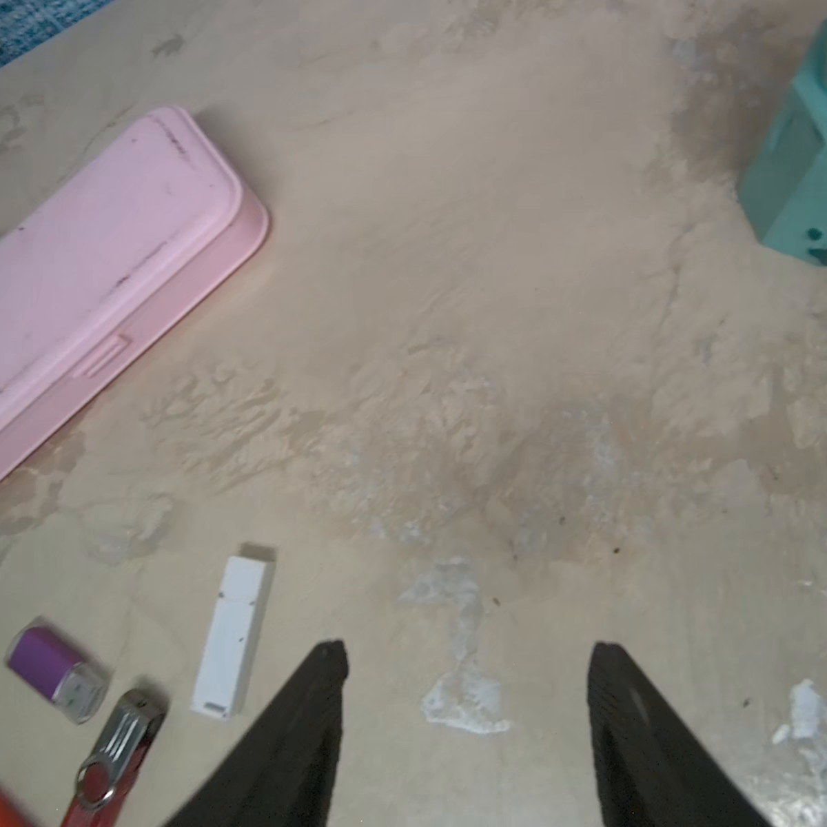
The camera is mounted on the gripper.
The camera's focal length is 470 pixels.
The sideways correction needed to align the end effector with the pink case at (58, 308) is 195 millimetres to the left.
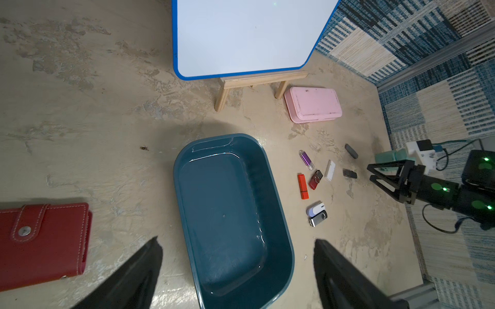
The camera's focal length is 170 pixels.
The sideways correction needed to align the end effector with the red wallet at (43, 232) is 225 millimetres to the left.
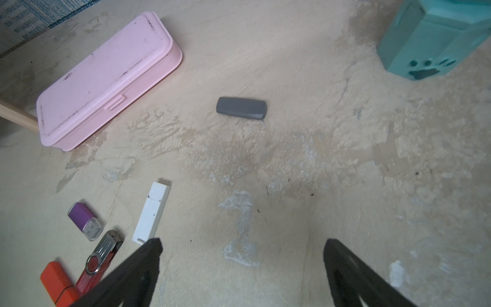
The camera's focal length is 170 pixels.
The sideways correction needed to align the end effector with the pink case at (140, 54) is 127 millimetres to the left.
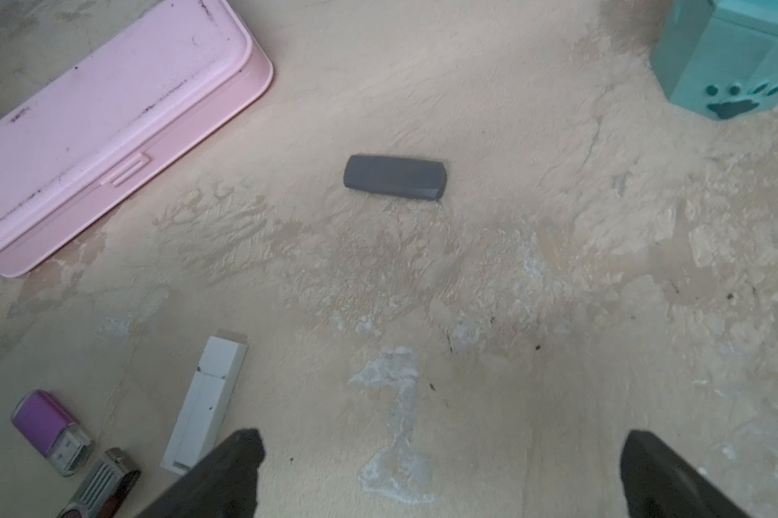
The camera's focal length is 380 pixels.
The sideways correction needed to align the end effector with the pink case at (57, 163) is 223 millimetres to the left.
